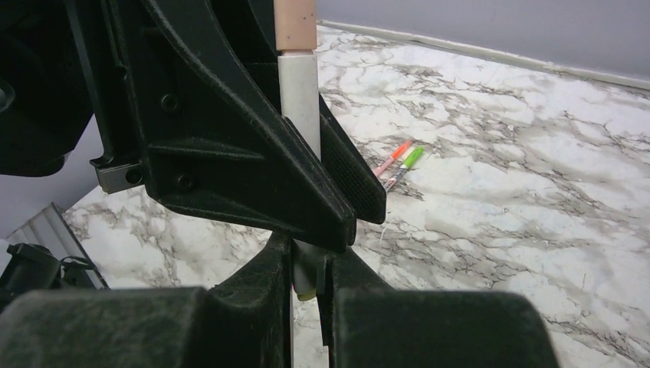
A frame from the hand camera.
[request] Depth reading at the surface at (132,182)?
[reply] 5.1 inches
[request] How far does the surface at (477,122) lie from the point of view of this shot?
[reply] 20.6 inches
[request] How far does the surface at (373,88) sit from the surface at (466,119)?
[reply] 7.4 inches
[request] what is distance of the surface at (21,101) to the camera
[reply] 6.7 inches
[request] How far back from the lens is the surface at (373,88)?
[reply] 24.9 inches
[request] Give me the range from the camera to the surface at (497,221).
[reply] 16.4 inches
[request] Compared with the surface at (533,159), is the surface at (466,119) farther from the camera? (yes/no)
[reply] Yes
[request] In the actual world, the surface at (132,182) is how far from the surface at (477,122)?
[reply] 20.2 inches
